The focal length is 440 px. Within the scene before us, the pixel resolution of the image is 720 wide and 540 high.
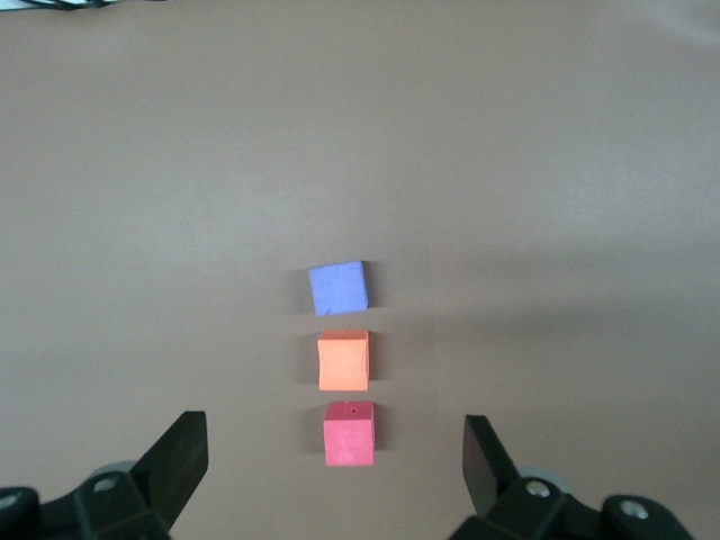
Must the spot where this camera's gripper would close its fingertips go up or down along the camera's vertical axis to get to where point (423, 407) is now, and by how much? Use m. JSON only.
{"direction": "down", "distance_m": 0.119}

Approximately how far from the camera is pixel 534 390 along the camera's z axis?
0.58 metres

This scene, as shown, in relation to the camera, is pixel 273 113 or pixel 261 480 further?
pixel 261 480

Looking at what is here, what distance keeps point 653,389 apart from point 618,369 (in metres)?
0.05

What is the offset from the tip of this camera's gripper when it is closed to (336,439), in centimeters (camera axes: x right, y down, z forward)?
(-2.3, 14.4, 38.0)

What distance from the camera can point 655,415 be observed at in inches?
22.68

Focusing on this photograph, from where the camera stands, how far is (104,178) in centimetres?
58.9

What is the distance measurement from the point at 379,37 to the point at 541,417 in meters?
0.54

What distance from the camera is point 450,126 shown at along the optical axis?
0.56 meters

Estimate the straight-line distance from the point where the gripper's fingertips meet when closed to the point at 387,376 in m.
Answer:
0.44

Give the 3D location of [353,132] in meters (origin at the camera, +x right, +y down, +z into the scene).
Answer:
(-0.013, -0.186, 0.568)

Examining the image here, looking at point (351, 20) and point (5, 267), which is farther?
point (5, 267)

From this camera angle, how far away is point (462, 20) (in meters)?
0.55

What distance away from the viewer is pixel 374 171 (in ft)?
1.87

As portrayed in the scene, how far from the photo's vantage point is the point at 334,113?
0.57m

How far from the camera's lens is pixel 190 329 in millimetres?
600

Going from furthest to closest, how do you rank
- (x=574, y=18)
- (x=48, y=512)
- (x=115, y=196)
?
1. (x=115, y=196)
2. (x=574, y=18)
3. (x=48, y=512)

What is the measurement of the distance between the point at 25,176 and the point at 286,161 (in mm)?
364

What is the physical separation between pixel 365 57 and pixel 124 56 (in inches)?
12.63

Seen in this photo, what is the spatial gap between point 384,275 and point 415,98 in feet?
0.76

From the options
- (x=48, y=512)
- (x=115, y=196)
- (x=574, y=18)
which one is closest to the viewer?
(x=48, y=512)

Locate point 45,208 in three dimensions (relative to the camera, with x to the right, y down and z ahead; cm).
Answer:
(-43.9, -9.1, 59.7)

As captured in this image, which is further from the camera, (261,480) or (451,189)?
(261,480)

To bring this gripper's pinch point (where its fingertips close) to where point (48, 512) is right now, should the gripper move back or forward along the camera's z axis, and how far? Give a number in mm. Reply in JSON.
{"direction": "back", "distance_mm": 63}

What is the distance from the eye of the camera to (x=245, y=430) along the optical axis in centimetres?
60.8

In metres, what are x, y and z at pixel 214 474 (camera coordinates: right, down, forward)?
(-0.212, 0.284, 0.616)

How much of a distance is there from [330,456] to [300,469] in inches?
3.50
